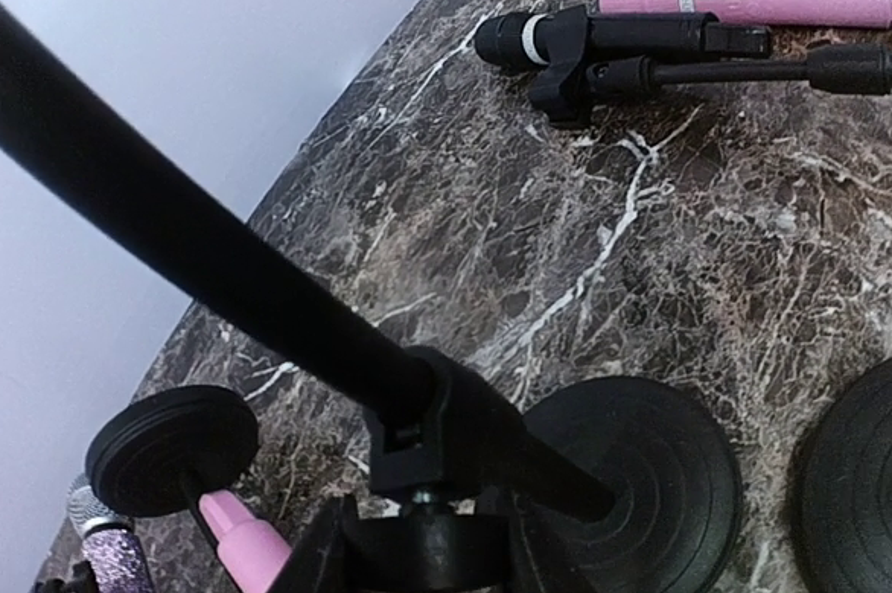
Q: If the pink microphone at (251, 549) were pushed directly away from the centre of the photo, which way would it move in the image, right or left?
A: Left.
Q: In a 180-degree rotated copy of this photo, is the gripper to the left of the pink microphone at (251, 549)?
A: Yes.
